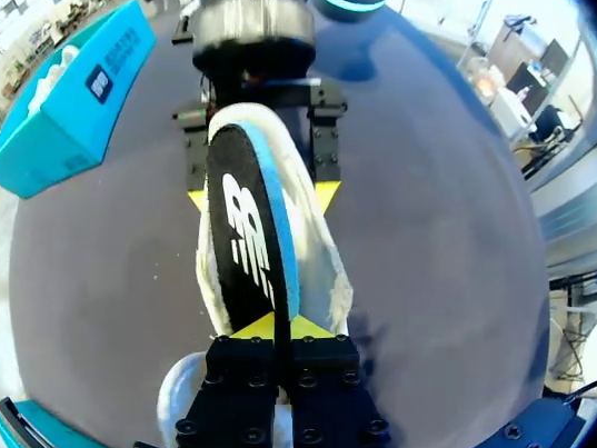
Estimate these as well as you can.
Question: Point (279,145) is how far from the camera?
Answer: 5.2 in, roughly.

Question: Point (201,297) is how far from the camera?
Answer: 7.8 in, roughly.

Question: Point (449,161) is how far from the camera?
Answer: 9.8 in, roughly.

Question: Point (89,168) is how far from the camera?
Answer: 9.4 in, roughly.

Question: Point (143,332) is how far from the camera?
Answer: 7.2 in, roughly.

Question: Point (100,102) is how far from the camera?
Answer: 8.6 in, roughly.

